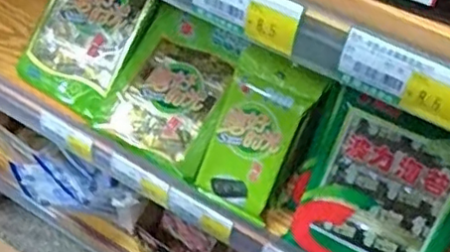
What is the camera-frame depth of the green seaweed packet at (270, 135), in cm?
63.2
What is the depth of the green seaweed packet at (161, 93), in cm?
68.9
